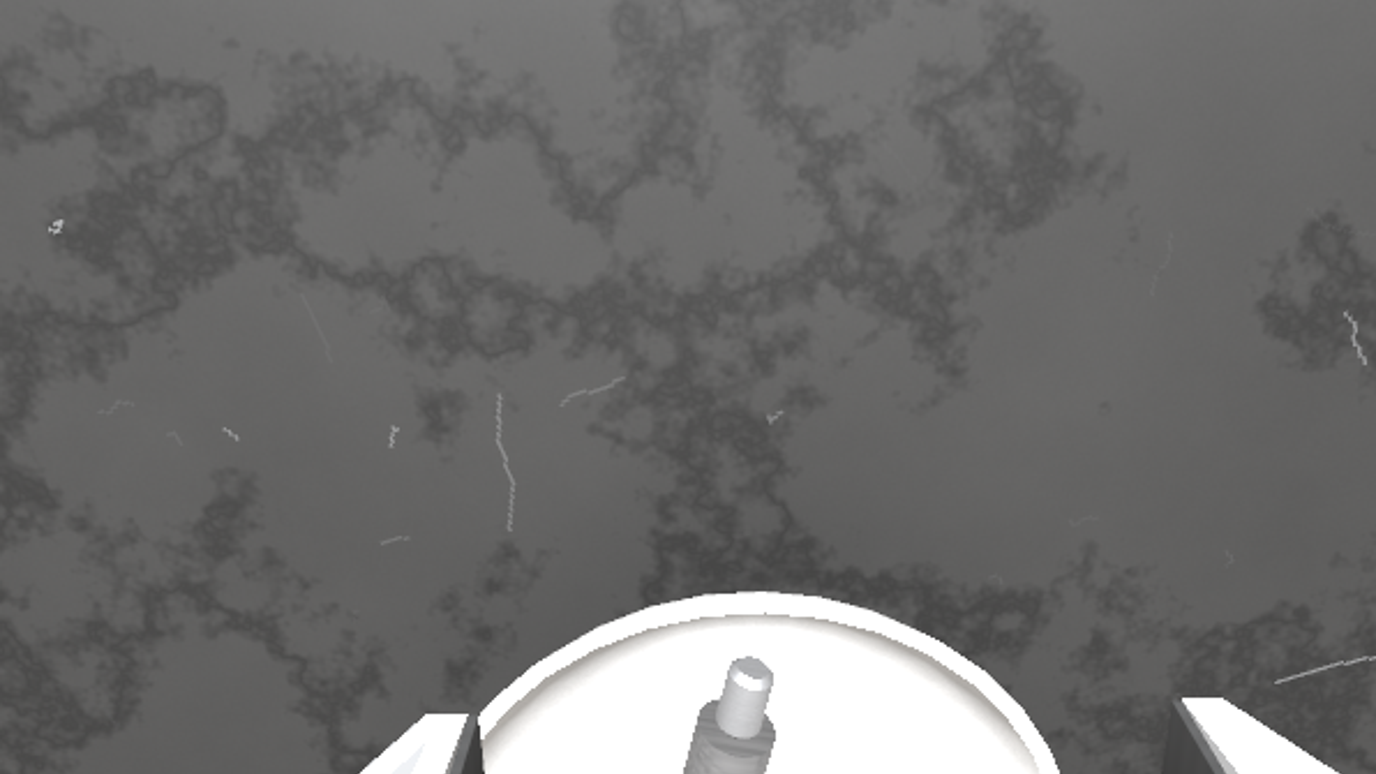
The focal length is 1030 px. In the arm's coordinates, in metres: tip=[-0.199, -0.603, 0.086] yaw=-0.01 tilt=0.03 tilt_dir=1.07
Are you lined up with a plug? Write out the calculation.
Plug: pixel (730, 742)
Going straight down, the gripper lands at: (768, 377)
Offset right in the image ≈ -0.007 m
Offset up in the image ≈ -0.068 m
Image right, in the arm's axes = (cos(yaw), sin(yaw)) = (cos(-0.01), sin(-0.01)) = (1.000, -0.010)
Image up, in the arm's axes = (-sin(yaw), cos(yaw)) = (0.010, 1.000)
Move = offset right × image right + offset up × image up = -0.007 × (1.000, -0.010) + (-0.068) × (0.010, 1.000) = (-0.008, -0.068) m
New position = tip + move = (-0.199, -0.603) + (-0.008, -0.068) = (-0.207, -0.671) m
Distance to move = √((-0.008)² + (-0.068)²) = 0.068 m
Lined up (within 0.02 m)? 0.068 ≥ 0.02, so no
